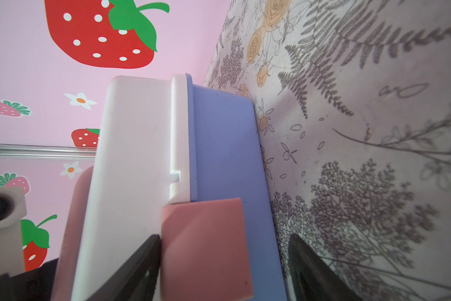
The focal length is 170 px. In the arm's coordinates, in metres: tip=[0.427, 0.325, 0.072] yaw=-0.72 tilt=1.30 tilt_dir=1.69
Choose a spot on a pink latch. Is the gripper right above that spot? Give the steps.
Pink latch: at (205, 250)
Spot straight below the gripper: (223, 245)
Error right in the picture: about -0.002 m
Error up in the picture: about -0.002 m
Picture right, in the arm's axes = (cos(yaw), sin(yaw)) = (cos(-0.72), sin(-0.72)) = (0.752, -0.659)
Picture up, in the arm's axes = (-sin(yaw), cos(yaw)) = (0.659, 0.752)
Move = error right * picture right + error up * picture up = -0.002 * (0.752, -0.659) + (-0.002) * (0.659, 0.752) = (-0.003, 0.000) m
New position = tip + move = (0.427, 0.325) + (-0.003, 0.000) = (0.424, 0.325) m
Length of the move = sqrt((-0.003)^2 + 0.000^2) = 0.003 m
Lined up (within 0.02 m)? 0.003 < 0.02, so yes
